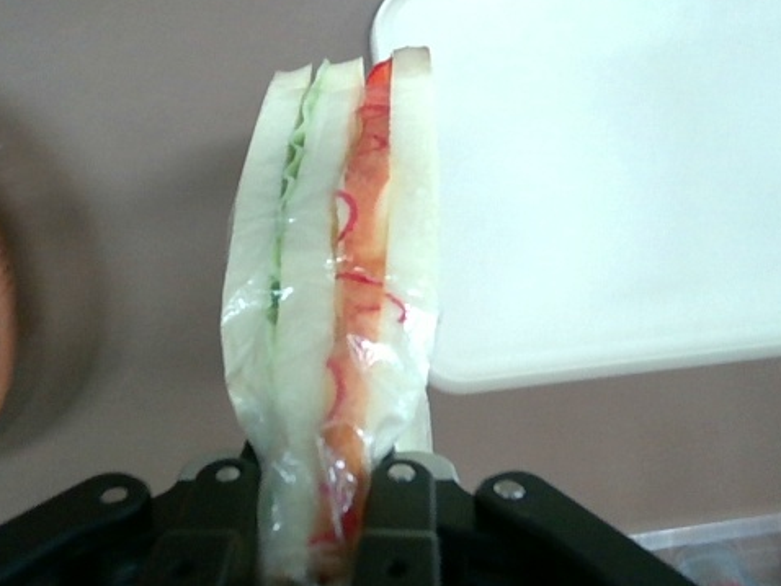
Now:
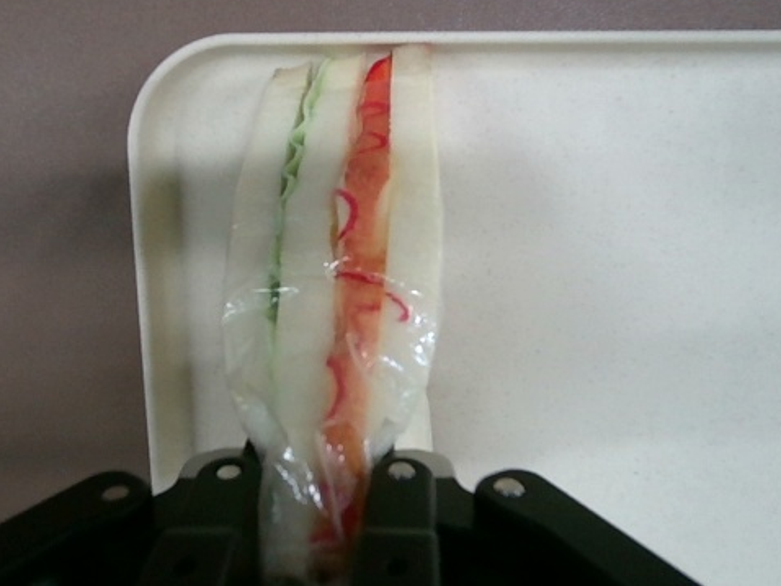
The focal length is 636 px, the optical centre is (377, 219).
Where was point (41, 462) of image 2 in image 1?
hidden
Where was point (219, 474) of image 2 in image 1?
on the gripper
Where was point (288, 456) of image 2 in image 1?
moved
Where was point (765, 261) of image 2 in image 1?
[704, 64]
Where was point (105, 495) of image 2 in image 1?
on the gripper
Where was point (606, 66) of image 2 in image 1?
out of view
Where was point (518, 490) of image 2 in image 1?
on the gripper
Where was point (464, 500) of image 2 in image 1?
on the gripper
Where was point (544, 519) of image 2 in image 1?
on the gripper
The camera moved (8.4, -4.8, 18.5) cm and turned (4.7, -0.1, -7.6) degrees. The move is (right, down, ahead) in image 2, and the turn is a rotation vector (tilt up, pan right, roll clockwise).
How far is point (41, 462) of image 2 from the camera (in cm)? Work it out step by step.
Match in image 1: hidden, so can't triangulate
Estimated depth ~ 22.6 cm
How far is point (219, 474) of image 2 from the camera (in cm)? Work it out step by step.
Match in image 1: it moves with the camera, so can't triangulate
Estimated depth ~ 11.6 cm
